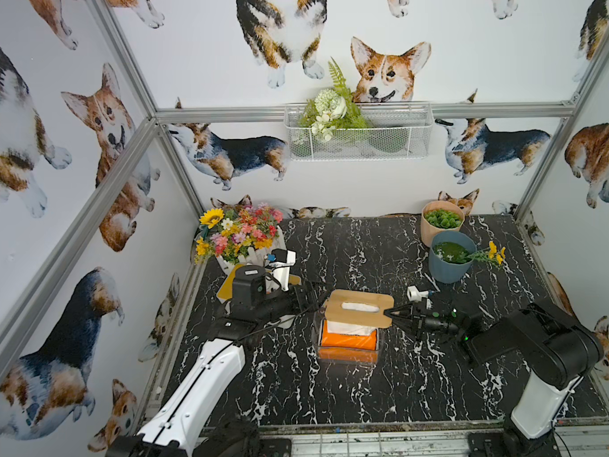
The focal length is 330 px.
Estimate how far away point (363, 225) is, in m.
1.228
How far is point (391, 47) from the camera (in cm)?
84.2
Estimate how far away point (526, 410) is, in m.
0.626
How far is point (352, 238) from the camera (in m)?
1.188
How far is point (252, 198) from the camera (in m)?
1.204
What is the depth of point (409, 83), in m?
0.912
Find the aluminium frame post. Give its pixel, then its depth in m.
(574, 109), 0.935 m
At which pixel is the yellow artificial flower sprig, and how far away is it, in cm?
(490, 254), 93.3 cm
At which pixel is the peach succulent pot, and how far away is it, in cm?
(436, 216), 106.9 cm
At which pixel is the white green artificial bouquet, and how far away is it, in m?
(330, 109), 0.801 m
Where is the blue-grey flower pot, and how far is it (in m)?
(449, 259), 1.031 m
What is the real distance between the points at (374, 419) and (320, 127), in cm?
72.5
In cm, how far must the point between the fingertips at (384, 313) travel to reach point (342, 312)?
10.6
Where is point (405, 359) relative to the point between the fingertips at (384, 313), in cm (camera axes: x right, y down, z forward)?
6.2, 13.7, 5.6
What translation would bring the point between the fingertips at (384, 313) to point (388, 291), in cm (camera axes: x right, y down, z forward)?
3.1, -2.9, 19.4
